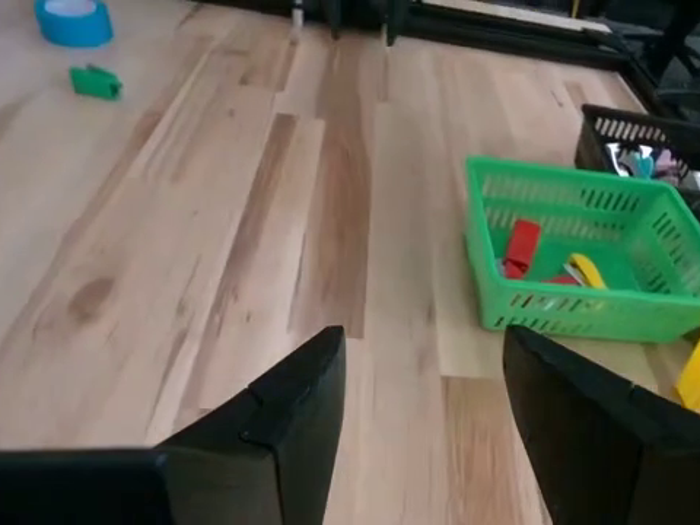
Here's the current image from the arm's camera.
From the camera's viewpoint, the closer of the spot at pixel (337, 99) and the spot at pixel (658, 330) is the spot at pixel (658, 330).
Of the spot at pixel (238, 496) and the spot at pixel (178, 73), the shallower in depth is the spot at pixel (238, 496).
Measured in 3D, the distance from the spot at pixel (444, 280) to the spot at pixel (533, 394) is 22.4 cm.
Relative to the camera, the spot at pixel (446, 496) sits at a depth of 21.5 cm.
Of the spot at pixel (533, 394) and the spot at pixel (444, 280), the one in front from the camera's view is the spot at pixel (533, 394).
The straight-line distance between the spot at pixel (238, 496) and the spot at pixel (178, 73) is 47.4 cm.
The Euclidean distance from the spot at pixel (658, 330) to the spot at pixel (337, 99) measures 33.4 cm.
